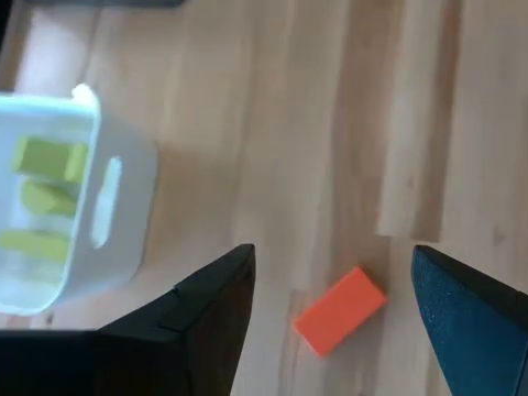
Query: Which half of the photo should I crop off to keep the white bin near (8,282), right or left? Return JSON.
Result: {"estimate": "right"}
Query: Dragging the white bin near (8,282) to the right in the image: toward the centre or away from the centre? Return JSON.
Result: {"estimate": "toward the centre"}
